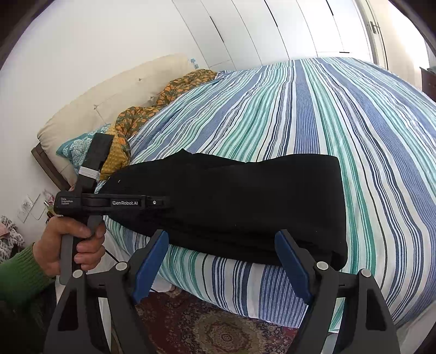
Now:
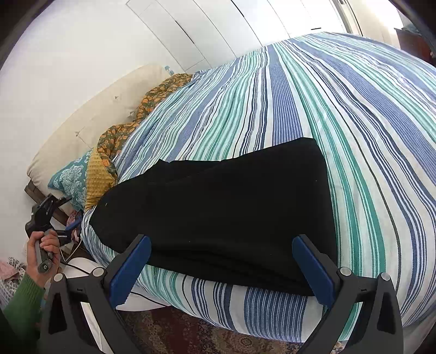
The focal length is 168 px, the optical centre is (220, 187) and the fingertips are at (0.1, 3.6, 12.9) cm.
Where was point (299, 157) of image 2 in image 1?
[318, 169]
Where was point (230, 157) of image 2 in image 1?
[254, 160]
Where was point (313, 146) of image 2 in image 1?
[334, 163]
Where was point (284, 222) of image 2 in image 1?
[301, 219]
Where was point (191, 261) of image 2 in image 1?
[215, 243]
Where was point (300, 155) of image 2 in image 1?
[319, 168]
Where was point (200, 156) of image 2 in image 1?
[224, 153]
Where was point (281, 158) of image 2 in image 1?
[302, 167]
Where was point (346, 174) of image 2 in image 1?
[350, 193]
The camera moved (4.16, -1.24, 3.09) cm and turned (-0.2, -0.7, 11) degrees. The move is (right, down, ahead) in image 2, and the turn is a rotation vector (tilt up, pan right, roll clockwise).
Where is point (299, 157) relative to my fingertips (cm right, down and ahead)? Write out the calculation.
Match in image 1: (318, 169)
Lens distortion: too large to triangulate
Estimated depth ≈ 17.2 cm
Right of the camera ≈ 8.8 cm
Down from the camera ≈ -3.4 cm
From the fingertips = (right, down, depth) − fingertips = (8.8, -3.4, 17.2) − (0.1, 3.6, 12.9) = (8.7, -7.0, 4.3) cm
Between the fingers? no
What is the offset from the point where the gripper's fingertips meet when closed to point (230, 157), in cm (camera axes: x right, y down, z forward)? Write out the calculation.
Match in image 1: (254, 160)
Lens distortion: small
Without the rotation = (254, 160) rotated by (0.2, 0.7, -11) degrees = (250, 153)
Parallax in x = 250 − 230 = 20 px
Pixels from centre = 250 − 220 = 30 px
Depth = (focal length × move right − pixels from centre × move ahead) / parallax = (168 × 4.16 − 30 × 3.09) / 20 = (698.88 − 92.7) / 20 = 606.18 / 20 = 30.3 cm
Right of the camera = (x − centre x) × depth / focal length = (230 − 220) × 30.3 / 168 = 1.8 cm
Down from the camera = (y − centre y) × depth / focal length = (157 − 187) × 30.3 / 168 = -5.4 cm
From the fingertips = (right, down, depth) − fingertips = (1.8, -5.4, 30.3) − (0.1, 3.6, 12.9) = (1.7, -9.0, 17.4) cm
Between the fingers? no
